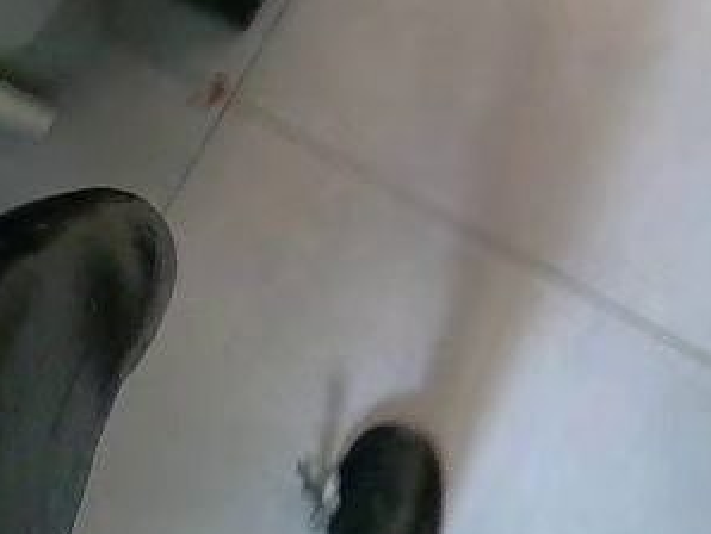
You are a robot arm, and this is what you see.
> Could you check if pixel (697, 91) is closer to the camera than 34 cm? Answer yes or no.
no
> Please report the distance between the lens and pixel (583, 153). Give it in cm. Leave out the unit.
64.5
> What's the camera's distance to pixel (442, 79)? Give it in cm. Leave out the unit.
65.9
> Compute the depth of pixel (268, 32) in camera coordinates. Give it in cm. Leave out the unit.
67.7
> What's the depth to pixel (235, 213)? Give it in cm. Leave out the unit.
67.5
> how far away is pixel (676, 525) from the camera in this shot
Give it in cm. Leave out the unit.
63.0
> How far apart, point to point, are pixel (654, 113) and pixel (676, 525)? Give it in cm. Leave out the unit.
26.6
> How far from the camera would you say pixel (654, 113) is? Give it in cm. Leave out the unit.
64.0
